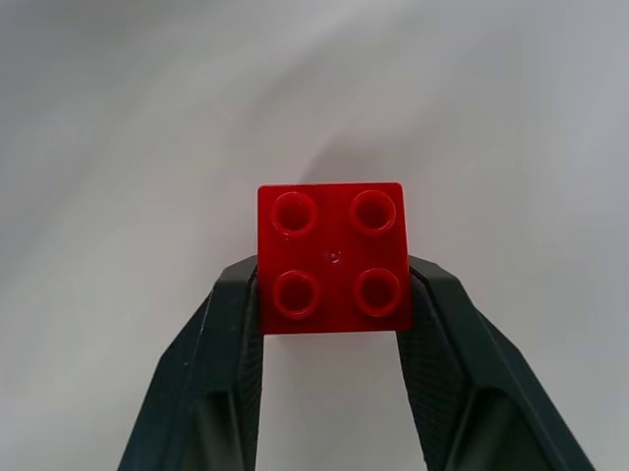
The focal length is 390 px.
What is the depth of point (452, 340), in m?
0.063
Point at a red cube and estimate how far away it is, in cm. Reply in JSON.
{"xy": [332, 252], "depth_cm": 8.0}
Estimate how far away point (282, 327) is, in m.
0.079
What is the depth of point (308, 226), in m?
0.080
